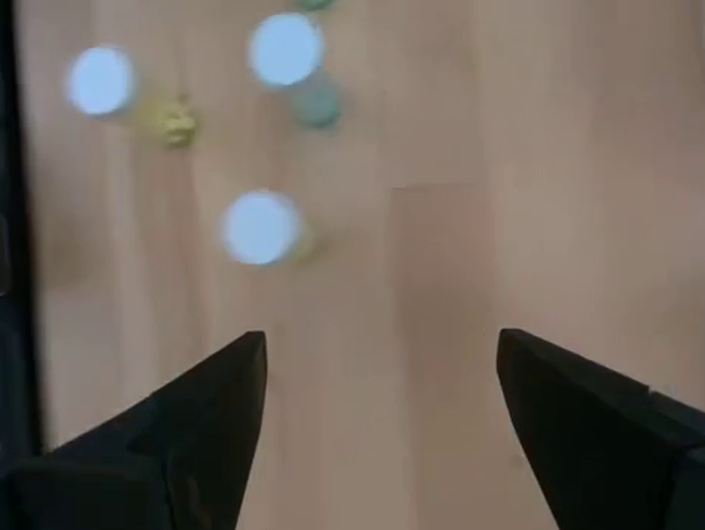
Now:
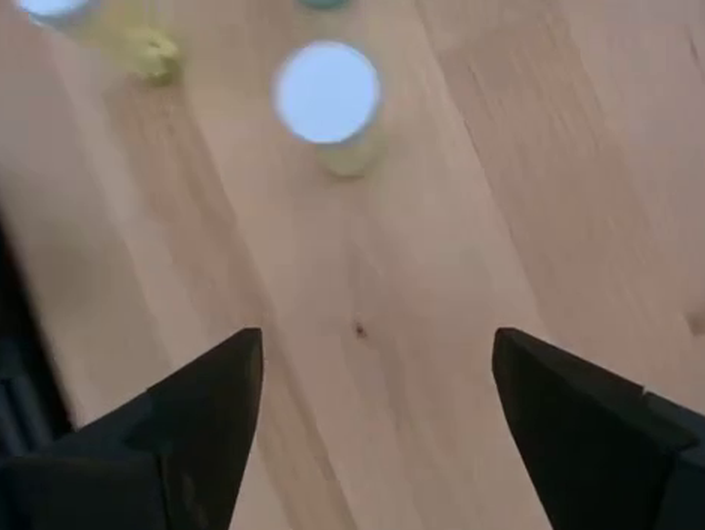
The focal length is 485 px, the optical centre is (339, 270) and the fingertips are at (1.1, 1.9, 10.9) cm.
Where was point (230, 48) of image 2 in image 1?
[234, 134]
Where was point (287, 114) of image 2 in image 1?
[230, 235]
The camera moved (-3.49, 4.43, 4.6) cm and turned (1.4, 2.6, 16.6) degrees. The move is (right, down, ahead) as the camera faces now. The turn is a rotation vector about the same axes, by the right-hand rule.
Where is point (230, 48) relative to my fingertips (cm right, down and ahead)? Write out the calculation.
In image 1: (234, 134)
Lens distortion: small
With the camera's turn undone = (234, 134) rotated by (-1.4, -2.6, -16.6) degrees = (178, 184)
Shift in y = 184 - 48 = 136 px
Pixels from centre = 184 - 270 = -86 px
Depth = (focal length · move down - pixels from centre · move ahead) / shift = (485 · 4.43 - (-86) · 4.6) / 136 = (2148.55 - (-395.6)) / 136 = 2544.15 / 136 = 18.7 cm
Right of the camera = (x - centre x) · depth / focal length = (230 - 339) · 18.7 / 485 = -4.2 cm
Down from the camera = (y - centre y) · depth / focal length = (48 - 270) · 18.7 / 485 = -8.6 cm
Offset = (right, down, depth) - fingertips = (-4.2, -8.6, 18.7) - (1.1, 1.9, 10.9) = (-5.3, -10.5, 7.8) cm
Between the fingers? no
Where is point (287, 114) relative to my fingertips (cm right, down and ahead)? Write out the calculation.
In image 1: (230, 235)
Lens distortion: small
With the camera's turn undone = (230, 235) rotated by (-1.4, -2.6, -16.6) degrees = (203, 283)
Shift in y = 283 - 114 = 169 px
Pixels from centre = 283 - 270 = 13 px
Depth = (focal length · move down - pixels from centre · move ahead) / shift = (485 · 4.43 - 13 · 4.6) / 169 = (2148.55 - 59.8) / 169 = 2088.75 / 169 = 12.4 cm
Right of the camera = (x - centre x) · depth / focal length = (287 - 339) · 12.4 / 485 = -1.3 cm
Down from the camera = (y - centre y) · depth / focal length = (114 - 270) · 12.4 / 485 = -4.0 cm
Offset = (right, down, depth) - fingertips = (-1.3, -4.0, 12.4) - (1.1, 1.9, 10.9) = (-2.4, -5.9, 1.5) cm
Between the fingers? no
